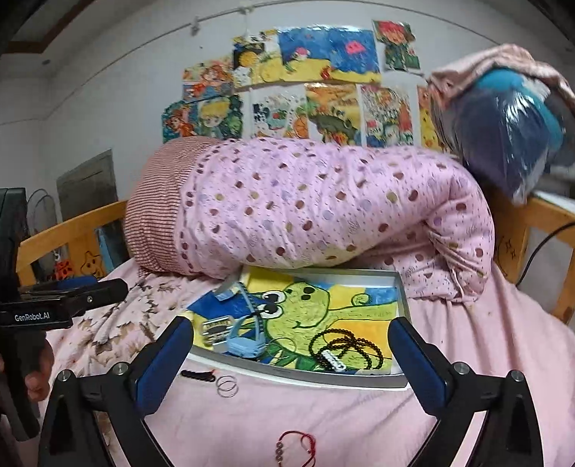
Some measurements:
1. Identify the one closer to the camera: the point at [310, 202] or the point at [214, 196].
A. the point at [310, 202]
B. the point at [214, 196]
A
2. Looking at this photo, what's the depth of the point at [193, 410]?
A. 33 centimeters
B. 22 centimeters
B
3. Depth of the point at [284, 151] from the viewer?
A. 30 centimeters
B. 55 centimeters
B
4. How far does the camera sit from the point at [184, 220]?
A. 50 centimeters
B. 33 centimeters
A
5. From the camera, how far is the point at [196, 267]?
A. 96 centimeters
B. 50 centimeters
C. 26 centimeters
B
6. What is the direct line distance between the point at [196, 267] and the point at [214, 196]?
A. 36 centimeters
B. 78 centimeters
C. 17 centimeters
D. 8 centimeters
C
